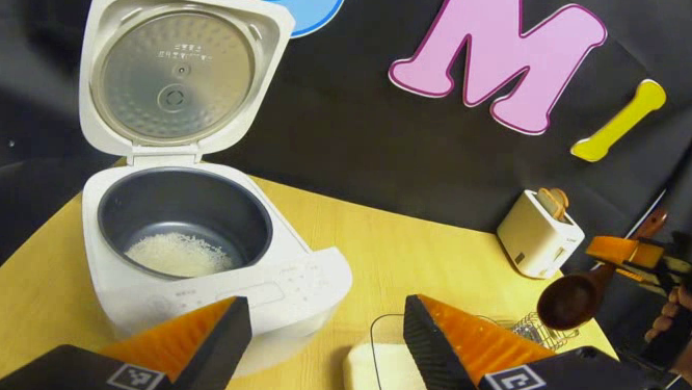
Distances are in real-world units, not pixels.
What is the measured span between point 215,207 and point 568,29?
2.118 ft

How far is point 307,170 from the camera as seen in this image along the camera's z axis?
670 mm

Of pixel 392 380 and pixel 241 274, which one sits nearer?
pixel 241 274

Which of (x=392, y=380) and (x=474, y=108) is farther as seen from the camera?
(x=474, y=108)

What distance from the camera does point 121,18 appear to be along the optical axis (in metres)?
0.228

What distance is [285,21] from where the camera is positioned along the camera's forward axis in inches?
13.28

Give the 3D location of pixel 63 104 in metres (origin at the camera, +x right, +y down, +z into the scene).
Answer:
(-0.582, -0.188, 0.479)

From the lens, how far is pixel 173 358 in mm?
90

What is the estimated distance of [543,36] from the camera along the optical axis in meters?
0.411

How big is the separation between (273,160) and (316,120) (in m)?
0.140

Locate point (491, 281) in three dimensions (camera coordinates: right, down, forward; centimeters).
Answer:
(32.0, 22.4, 66.6)

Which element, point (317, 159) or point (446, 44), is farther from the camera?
point (317, 159)

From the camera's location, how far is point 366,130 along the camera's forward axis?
0.579 metres

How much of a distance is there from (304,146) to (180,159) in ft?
0.826

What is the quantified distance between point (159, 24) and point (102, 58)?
74 millimetres

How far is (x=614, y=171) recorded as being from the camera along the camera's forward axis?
0.638 metres

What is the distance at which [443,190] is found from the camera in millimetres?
699
